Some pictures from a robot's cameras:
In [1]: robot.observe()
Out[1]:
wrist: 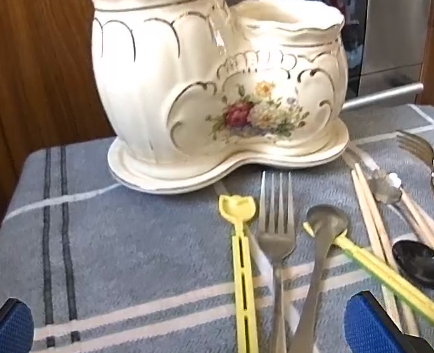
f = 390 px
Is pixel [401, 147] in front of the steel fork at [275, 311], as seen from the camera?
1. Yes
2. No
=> 2.
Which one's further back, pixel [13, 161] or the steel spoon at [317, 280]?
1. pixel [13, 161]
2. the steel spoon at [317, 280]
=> 1.
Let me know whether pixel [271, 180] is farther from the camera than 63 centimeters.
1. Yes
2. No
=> 2.
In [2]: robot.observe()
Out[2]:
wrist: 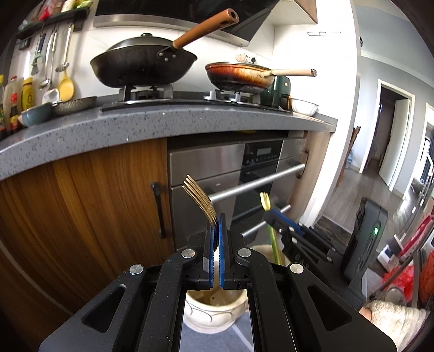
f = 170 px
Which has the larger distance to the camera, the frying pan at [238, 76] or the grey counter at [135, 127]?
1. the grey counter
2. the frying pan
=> 2.
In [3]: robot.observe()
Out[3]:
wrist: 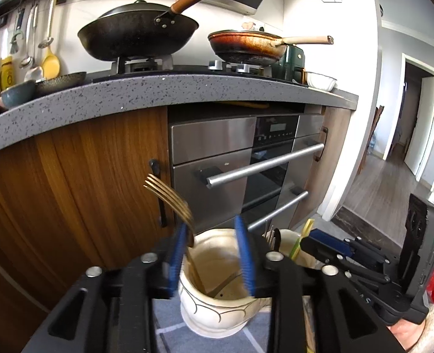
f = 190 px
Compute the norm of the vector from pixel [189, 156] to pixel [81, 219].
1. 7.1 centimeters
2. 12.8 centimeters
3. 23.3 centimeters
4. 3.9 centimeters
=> 3.
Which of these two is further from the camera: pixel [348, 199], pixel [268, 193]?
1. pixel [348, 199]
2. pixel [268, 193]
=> 1.
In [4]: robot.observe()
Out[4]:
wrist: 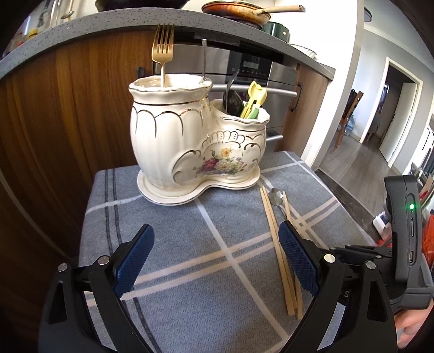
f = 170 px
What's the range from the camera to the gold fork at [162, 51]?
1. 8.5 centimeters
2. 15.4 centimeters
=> 2.
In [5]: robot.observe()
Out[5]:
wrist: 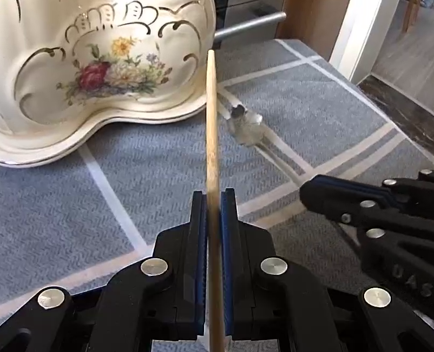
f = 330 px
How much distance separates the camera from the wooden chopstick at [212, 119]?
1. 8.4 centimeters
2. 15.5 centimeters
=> 2.
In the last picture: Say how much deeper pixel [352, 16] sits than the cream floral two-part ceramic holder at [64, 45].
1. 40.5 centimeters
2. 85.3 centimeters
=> 2.
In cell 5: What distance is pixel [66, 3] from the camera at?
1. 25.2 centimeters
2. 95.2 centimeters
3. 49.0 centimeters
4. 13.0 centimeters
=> 4.
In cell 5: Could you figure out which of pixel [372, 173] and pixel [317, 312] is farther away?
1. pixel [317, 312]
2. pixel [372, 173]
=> 2.
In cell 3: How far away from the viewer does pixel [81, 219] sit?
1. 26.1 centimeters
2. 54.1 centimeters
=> 1.
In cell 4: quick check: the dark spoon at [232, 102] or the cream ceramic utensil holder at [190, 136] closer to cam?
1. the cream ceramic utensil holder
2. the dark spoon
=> 1.
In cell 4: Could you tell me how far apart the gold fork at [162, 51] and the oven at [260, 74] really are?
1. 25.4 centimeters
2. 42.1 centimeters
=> 2.
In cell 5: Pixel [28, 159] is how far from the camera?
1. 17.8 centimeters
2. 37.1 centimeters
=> 1.
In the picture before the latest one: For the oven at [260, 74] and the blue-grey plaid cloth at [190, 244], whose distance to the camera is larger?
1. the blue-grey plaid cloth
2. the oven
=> 2.
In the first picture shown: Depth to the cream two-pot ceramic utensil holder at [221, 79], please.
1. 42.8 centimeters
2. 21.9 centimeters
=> 2.
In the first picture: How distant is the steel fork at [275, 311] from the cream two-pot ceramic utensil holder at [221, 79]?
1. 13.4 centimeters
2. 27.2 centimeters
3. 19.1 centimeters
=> 1.
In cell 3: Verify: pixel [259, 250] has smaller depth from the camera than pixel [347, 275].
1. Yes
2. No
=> 1.
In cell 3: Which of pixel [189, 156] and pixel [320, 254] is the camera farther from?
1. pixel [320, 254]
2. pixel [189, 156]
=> 2.
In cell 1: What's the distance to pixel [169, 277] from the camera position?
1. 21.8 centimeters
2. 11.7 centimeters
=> 1.
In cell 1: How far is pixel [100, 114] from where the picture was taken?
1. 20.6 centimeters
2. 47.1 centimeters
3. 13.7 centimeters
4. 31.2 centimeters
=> 2.
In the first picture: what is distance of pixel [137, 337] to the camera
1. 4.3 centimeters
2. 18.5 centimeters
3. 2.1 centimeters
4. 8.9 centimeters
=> 2.
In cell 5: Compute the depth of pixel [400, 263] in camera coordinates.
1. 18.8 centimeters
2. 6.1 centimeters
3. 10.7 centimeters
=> 3.
